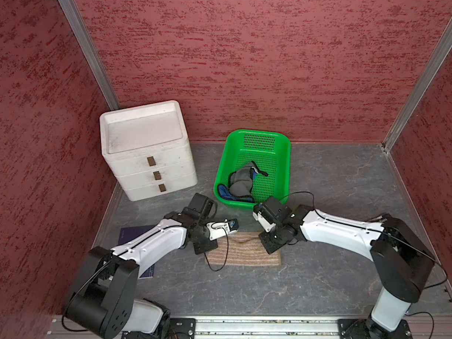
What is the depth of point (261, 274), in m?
0.866
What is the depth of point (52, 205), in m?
0.764
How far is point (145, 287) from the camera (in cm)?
84.7
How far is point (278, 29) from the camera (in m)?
0.869
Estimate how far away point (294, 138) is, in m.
1.264
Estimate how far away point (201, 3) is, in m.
0.813
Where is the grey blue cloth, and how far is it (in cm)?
(240, 182), 100.7 cm
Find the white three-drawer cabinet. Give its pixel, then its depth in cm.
(147, 146), 88.0 cm
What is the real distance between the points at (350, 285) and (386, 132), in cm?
72.6
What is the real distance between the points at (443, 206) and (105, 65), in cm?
129.8
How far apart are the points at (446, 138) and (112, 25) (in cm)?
117.7
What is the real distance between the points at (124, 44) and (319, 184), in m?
0.884
